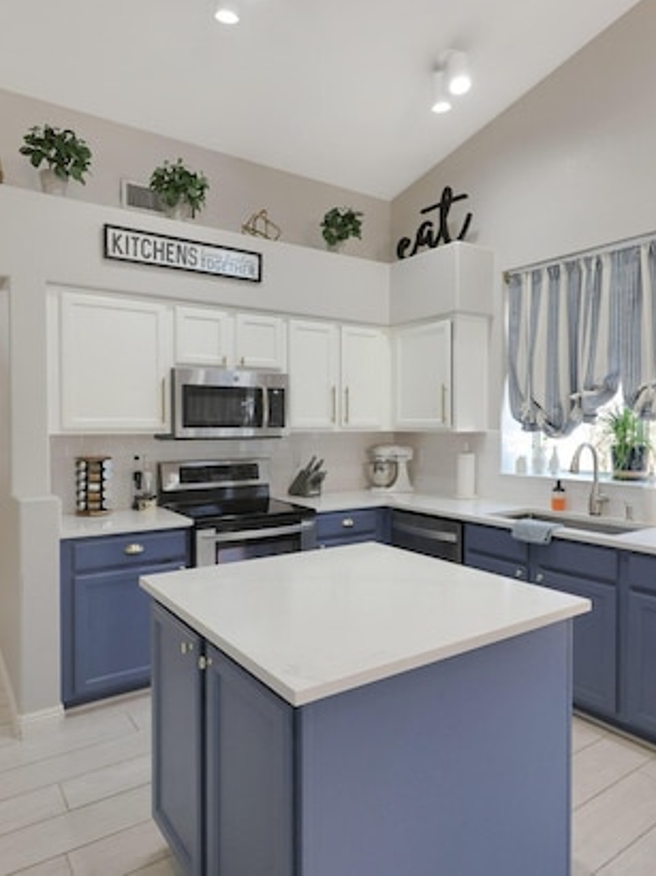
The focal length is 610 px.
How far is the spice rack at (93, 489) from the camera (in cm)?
347.5
